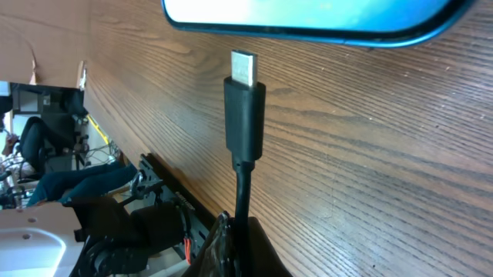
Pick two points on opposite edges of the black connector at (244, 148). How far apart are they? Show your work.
Actual size ~ 5.6 cm
Endpoints: (244, 52), (244, 225)
Apparent size = 225 - 52 = 173 px
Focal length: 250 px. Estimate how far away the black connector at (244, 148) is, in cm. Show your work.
Distance from the camera = focal length * actual size / apparent size = 250 * 5.6 / 173 = 8.1 cm
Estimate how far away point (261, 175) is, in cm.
29.2
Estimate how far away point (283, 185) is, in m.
0.272
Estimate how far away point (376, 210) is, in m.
0.212
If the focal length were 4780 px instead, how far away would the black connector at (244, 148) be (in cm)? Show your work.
Distance from the camera = focal length * actual size / apparent size = 4780 * 5.6 / 173 = 154.7 cm
